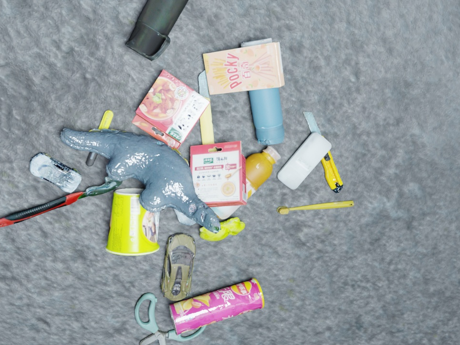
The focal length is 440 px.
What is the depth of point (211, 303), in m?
0.97
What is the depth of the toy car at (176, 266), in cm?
99.1
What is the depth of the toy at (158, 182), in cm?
86.8
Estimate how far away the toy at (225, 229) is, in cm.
98.2
